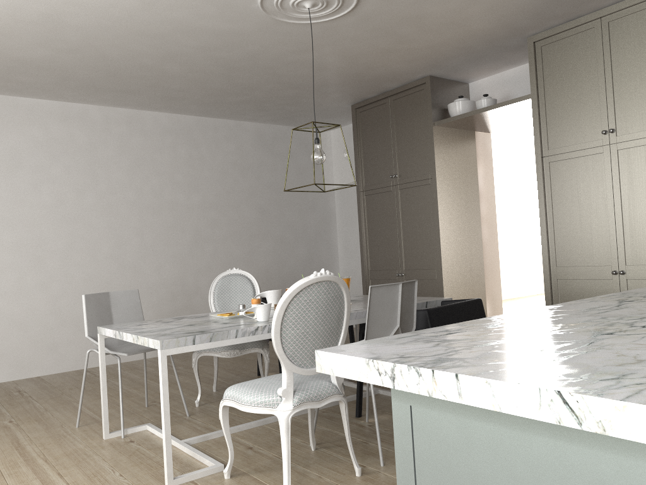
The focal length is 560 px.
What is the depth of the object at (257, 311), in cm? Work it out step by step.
Edges: (243, 313), (270, 313)
Actual span ≈ 12.7 cm
Apparent span = 270 - 243 = 27 px
Distance = focal length * actual span / apparent span = 560 * 12.7 / 27 = 263.4 cm
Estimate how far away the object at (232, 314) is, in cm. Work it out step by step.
Edges: (209, 313), (254, 313)
Actual span ≈ 24.1 cm
Apparent span = 254 - 209 = 45 px
Distance = focal length * actual span / apparent span = 560 * 24.1 / 45 = 299.9 cm
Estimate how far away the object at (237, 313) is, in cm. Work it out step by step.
Edges: (217, 313), (254, 312)
Actual span ≈ 19.8 cm
Apparent span = sqrt((254 - 217)^2 + (313 - 312)^2) = 37 px
Distance = focal length * actual span / apparent span = 560 * 19.8 / 37 = 299.7 cm
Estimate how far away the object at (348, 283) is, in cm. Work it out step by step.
Edges: (340, 277), (349, 299)
Actual span ≈ 13.7 cm
Apparent span = sqrt((349 - 340)^2 + (299 - 277)^2) = 24 px
Distance = focal length * actual span / apparent span = 560 * 13.7 / 24 = 319.7 cm
